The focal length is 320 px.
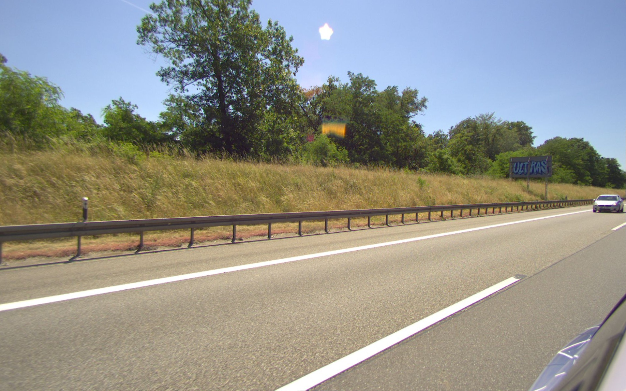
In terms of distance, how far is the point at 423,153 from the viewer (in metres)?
53.1

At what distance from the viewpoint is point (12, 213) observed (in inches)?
333

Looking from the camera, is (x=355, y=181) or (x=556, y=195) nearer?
(x=355, y=181)

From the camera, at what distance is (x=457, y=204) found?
64.5 ft

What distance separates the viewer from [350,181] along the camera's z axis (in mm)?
19375

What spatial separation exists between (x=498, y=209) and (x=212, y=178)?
2152 centimetres

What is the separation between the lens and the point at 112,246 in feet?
27.0

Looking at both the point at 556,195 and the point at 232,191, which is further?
the point at 556,195

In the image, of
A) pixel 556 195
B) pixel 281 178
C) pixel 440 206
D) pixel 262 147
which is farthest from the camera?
pixel 556 195

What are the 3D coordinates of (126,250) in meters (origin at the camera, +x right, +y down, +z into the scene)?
(-4.60, 1.43, 8.18)

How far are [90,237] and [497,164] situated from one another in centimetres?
7459

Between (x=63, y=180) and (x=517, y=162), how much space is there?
151ft

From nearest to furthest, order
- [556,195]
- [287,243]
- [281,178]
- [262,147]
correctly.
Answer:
[287,243]
[281,178]
[262,147]
[556,195]

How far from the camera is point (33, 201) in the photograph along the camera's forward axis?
30.0 feet

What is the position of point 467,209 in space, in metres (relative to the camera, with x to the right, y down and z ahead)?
(11.01, 1.21, 22.48)

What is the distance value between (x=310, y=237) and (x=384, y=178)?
12.5 m

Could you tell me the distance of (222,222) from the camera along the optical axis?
9.74 metres

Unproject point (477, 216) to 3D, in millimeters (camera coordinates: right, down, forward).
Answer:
(10692, 1488, 20500)

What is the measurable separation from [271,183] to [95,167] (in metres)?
7.29

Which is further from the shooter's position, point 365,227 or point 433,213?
point 433,213

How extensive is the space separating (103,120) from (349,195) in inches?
723

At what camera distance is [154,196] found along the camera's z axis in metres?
11.2

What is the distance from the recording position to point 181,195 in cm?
1117
